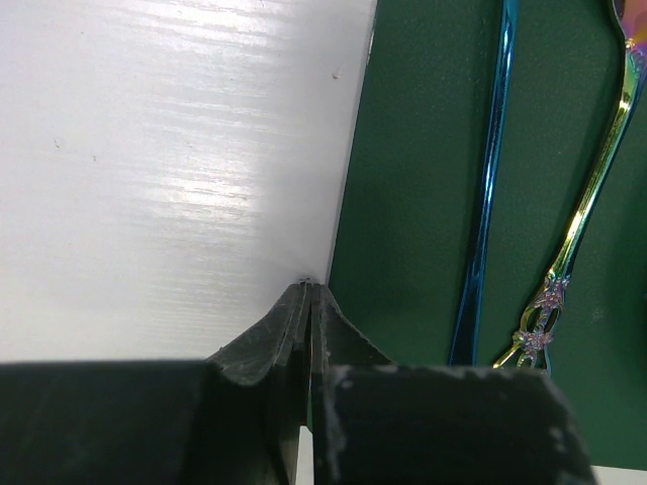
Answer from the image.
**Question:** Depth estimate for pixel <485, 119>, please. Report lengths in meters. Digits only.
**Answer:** 0.122

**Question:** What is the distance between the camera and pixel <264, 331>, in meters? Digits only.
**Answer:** 0.093

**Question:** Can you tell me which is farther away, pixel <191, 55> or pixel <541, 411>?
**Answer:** pixel <191, 55>

